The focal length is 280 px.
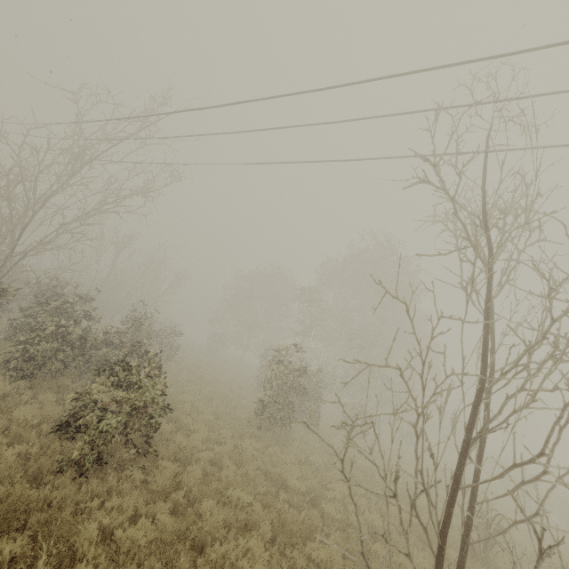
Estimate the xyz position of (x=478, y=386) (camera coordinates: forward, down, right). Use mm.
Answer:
(4594, 1644, 3137)

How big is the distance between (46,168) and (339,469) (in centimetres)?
1765

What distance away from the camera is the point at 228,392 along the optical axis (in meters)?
17.2

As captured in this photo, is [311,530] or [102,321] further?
[102,321]

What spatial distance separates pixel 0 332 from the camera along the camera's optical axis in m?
12.2

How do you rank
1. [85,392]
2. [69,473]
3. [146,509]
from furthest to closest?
1. [85,392]
2. [69,473]
3. [146,509]

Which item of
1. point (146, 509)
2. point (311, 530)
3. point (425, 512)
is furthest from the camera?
point (425, 512)

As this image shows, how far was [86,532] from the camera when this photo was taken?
14.9 ft

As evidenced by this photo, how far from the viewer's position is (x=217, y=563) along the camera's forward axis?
480 centimetres

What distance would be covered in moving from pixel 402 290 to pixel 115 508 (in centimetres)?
2444

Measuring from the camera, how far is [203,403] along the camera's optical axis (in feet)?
45.3

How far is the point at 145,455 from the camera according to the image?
6.98 m

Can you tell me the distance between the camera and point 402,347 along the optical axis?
98.3 feet

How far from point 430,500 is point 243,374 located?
26480mm

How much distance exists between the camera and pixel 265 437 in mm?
12180

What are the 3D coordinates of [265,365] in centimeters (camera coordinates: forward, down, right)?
(2227, 637, -150)

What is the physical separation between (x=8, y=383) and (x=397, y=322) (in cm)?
2863

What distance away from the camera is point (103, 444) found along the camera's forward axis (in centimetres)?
597

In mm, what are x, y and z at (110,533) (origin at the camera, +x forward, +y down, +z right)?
(4898, 4294, -2993)

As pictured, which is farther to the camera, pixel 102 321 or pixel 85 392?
pixel 102 321

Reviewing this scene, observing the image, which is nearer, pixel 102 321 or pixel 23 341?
pixel 23 341

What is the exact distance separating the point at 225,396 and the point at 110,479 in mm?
11698

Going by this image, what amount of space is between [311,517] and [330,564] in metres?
1.05
